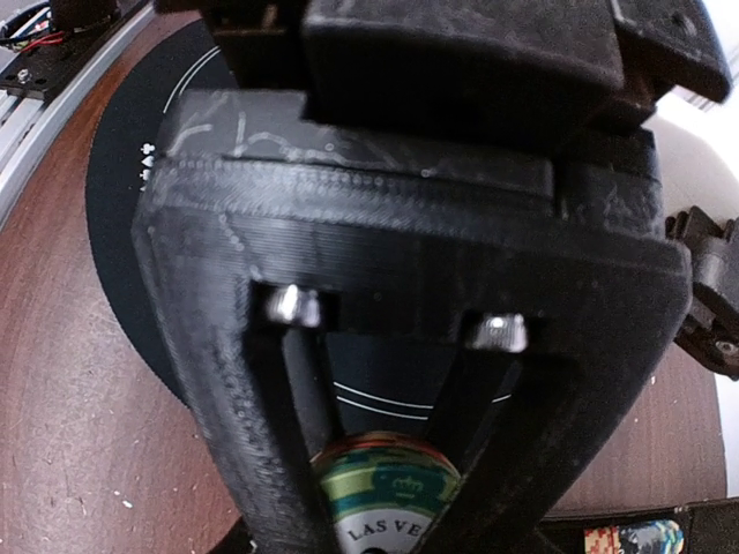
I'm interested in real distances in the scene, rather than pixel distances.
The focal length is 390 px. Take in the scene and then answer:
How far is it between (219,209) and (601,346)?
0.041 metres

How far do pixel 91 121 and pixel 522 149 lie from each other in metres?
0.291

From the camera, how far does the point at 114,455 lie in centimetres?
14.5

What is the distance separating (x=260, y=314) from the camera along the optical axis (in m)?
0.039

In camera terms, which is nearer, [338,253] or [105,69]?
[338,253]

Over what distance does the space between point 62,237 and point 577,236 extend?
0.803 feet

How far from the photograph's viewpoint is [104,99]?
222 millimetres

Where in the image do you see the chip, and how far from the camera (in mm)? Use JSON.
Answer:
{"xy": [387, 494], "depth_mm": 68}

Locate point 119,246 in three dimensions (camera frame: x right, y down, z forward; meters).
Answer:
(-0.142, -0.015, 0.186)

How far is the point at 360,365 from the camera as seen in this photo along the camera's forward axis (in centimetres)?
20.9

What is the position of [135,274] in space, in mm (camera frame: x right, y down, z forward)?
(-129, 1, 184)

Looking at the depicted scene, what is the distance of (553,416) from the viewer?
1.56 inches

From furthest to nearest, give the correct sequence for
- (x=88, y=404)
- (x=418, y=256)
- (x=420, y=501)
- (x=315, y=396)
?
(x=88, y=404) > (x=315, y=396) > (x=420, y=501) > (x=418, y=256)

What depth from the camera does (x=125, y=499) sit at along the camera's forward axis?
0.137m

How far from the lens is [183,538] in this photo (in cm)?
14.0

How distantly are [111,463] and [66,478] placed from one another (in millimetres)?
27

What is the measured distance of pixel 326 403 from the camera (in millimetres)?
91

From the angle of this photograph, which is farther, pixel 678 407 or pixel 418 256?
pixel 678 407
